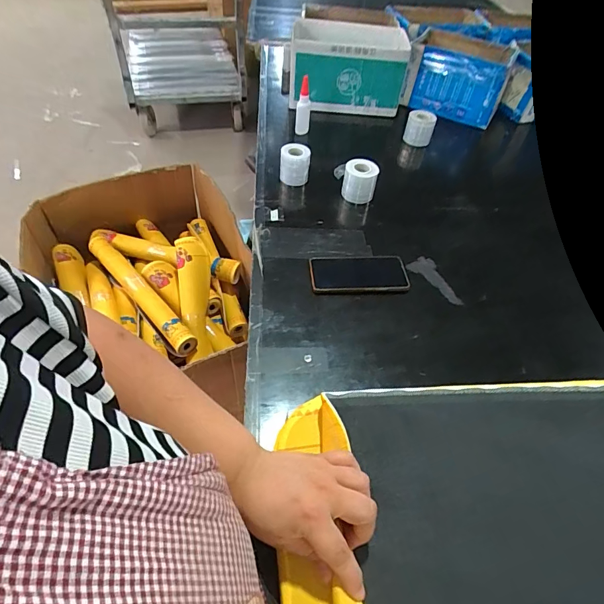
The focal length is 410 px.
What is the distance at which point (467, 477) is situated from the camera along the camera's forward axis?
0.429 metres

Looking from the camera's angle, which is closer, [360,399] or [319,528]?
[319,528]

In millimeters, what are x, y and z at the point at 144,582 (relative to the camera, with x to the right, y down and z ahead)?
(-64, 115, 168)

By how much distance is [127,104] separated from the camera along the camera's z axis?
2.250m

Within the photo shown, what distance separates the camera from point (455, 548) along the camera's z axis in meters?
0.390

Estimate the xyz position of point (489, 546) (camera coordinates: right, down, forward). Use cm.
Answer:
(18.0, 23.6, 39.4)

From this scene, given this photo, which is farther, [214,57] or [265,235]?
[214,57]

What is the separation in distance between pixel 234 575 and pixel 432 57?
1151 mm

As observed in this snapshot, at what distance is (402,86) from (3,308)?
105.1 cm

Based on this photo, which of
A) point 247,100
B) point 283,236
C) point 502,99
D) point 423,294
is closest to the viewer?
point 423,294

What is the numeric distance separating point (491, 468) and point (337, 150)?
0.937 metres

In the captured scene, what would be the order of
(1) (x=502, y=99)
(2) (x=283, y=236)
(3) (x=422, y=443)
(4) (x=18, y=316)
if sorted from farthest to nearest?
1. (1) (x=502, y=99)
2. (2) (x=283, y=236)
3. (3) (x=422, y=443)
4. (4) (x=18, y=316)

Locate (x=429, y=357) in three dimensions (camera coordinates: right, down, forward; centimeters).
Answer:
(18.9, 8.2, 60.6)

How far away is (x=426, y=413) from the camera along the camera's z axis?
1.531 ft

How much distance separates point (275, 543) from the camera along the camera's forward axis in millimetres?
351

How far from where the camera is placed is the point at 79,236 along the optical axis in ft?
4.294

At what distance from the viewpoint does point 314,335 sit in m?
0.623

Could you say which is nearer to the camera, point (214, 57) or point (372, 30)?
point (372, 30)

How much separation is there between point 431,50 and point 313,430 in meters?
0.998

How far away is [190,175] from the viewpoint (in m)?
1.297

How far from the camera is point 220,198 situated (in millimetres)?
1346

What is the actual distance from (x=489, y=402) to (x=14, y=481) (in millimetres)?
471

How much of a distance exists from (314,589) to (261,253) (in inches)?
19.94
